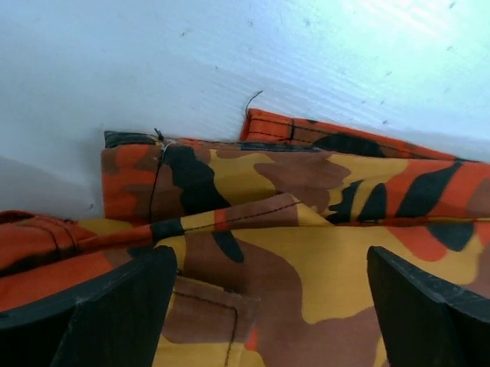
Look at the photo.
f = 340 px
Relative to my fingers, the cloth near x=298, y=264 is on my right.
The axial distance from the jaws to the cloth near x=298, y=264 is 1 cm.
